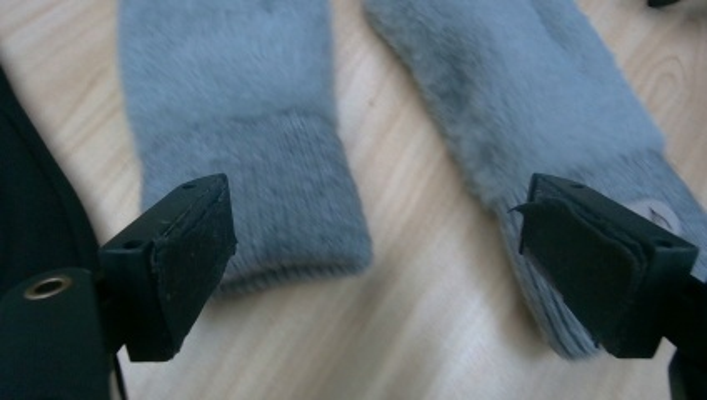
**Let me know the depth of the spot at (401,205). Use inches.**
~6.4 inches

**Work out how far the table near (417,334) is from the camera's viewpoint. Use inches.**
~5.6 inches

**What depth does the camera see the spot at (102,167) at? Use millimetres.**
~163 millimetres

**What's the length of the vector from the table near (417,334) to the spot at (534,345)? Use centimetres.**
~4.7 centimetres

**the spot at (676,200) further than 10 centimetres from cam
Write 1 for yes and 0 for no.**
1

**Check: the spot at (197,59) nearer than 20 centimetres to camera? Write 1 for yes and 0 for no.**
1

